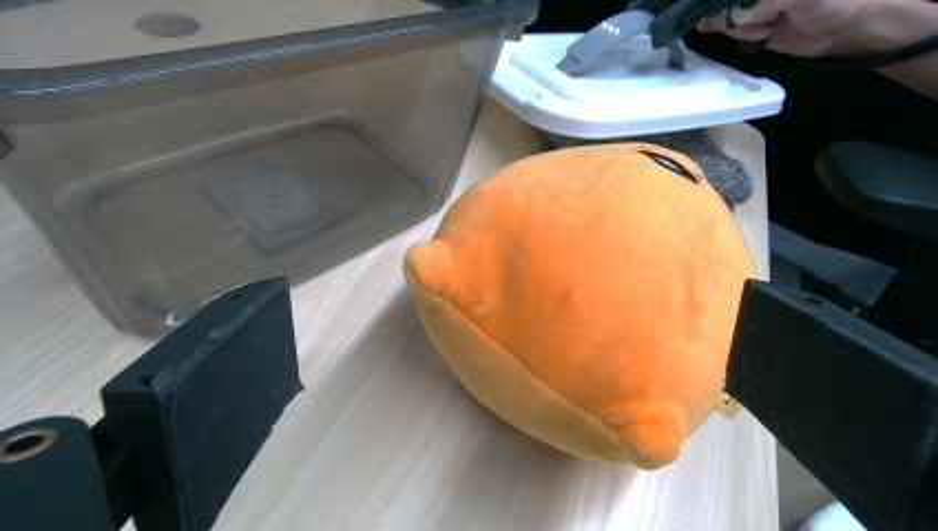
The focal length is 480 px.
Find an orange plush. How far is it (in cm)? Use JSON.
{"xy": [580, 268], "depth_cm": 15.1}
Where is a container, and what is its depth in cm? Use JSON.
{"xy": [235, 133], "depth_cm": 16.0}
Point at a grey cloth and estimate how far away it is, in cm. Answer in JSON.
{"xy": [728, 173], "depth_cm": 37.5}
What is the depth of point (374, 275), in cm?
25.9
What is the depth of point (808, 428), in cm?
8.1
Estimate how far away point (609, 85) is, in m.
0.35
